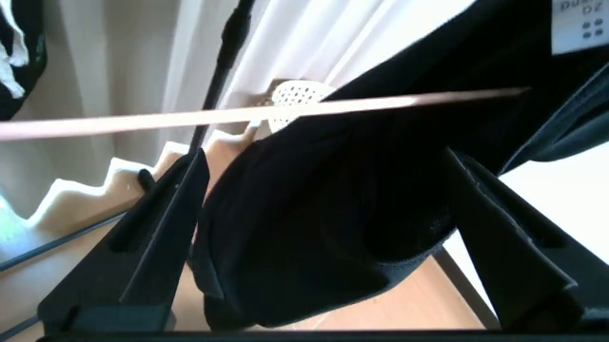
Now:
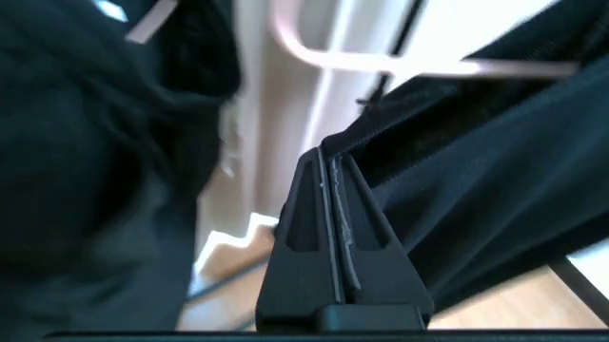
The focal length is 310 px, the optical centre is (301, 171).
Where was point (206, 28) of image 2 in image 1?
out of view
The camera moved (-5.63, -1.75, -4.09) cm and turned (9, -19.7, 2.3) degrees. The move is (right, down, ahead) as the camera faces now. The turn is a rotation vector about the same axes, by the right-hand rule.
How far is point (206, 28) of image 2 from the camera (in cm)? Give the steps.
Match in image 1: out of view, so can't triangulate
Depth ~ 27.3 cm
